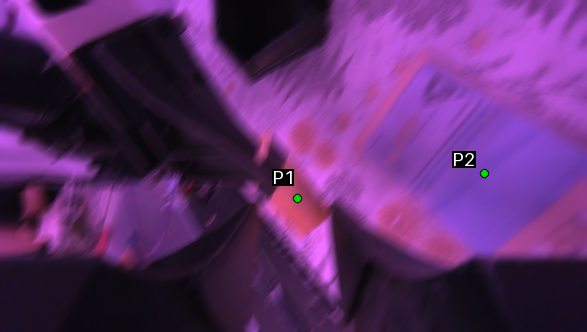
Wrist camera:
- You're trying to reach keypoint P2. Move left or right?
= right
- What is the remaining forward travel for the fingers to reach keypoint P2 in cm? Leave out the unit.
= 5.9
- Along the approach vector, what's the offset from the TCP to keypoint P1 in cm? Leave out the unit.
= 2.1
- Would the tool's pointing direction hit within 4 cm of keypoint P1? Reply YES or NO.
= YES
